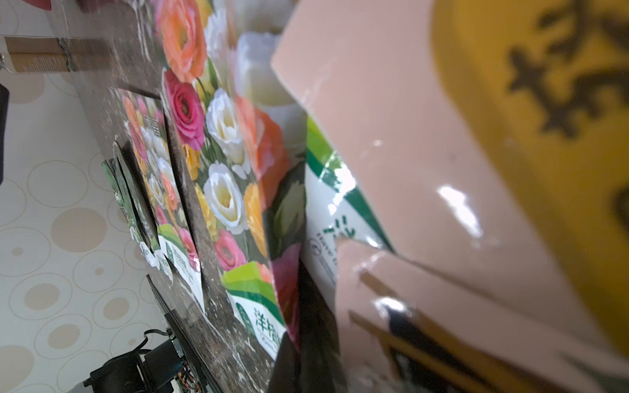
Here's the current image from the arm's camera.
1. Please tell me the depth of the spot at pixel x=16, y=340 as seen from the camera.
Around 52.6 cm.
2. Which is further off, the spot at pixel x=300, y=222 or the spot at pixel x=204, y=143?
The spot at pixel x=204, y=143.
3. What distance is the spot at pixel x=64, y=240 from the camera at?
Around 57.2 cm.
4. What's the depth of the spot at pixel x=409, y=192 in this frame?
Around 5.1 cm.
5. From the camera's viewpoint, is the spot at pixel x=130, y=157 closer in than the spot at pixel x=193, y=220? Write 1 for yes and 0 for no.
0
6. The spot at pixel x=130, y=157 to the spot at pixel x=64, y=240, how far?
Around 51.2 cm.
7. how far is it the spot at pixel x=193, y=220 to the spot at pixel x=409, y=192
Around 16.2 cm.
